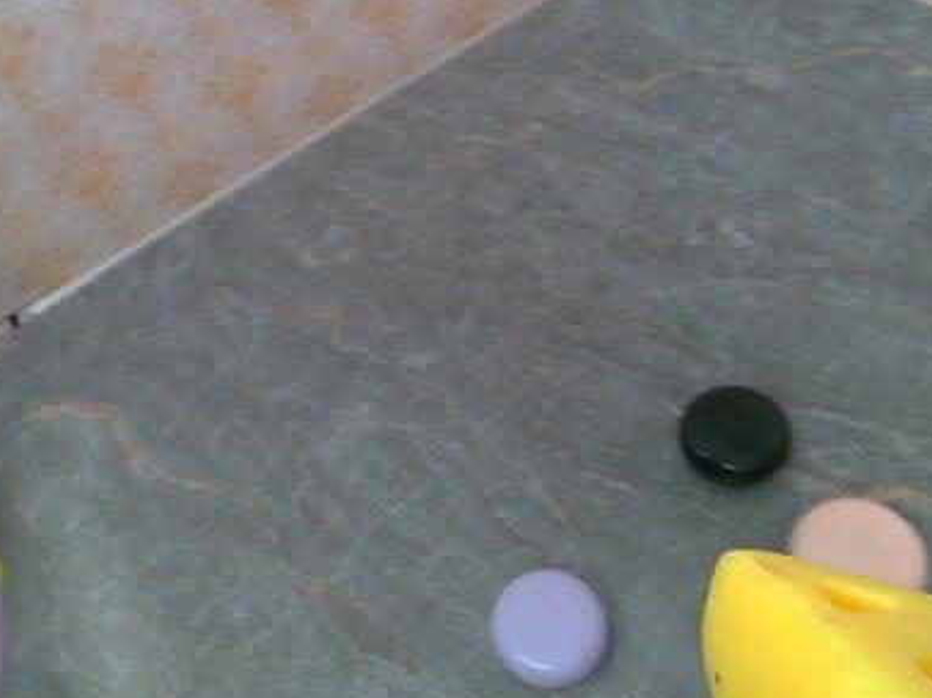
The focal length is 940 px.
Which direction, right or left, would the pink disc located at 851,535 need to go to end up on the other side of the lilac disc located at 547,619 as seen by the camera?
left
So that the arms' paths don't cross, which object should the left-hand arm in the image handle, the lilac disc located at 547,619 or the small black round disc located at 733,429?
the lilac disc
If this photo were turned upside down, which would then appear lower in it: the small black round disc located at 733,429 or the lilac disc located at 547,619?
the small black round disc
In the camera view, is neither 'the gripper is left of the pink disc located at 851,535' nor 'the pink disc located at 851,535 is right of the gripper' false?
yes
